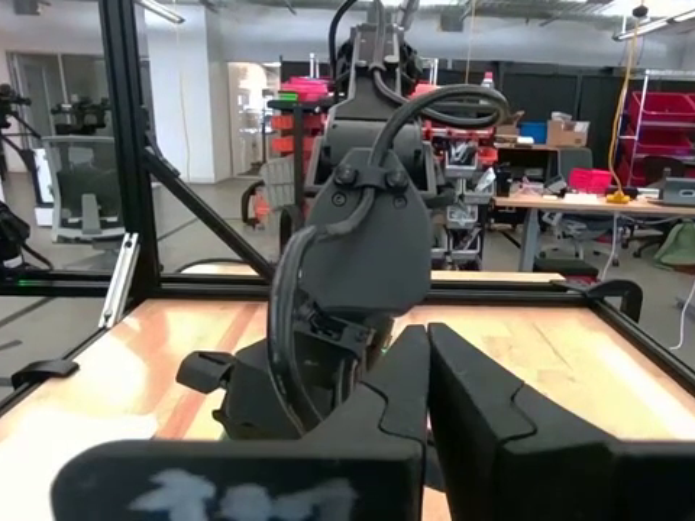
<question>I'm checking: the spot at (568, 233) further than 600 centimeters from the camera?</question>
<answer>No.</answer>
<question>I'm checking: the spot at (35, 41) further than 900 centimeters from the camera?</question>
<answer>No.</answer>
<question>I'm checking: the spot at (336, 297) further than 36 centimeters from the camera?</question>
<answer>No.</answer>
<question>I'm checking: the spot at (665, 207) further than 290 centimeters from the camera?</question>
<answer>No.</answer>
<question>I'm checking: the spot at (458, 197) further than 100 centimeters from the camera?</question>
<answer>Yes.</answer>
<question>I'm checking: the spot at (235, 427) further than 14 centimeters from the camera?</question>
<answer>Yes.</answer>
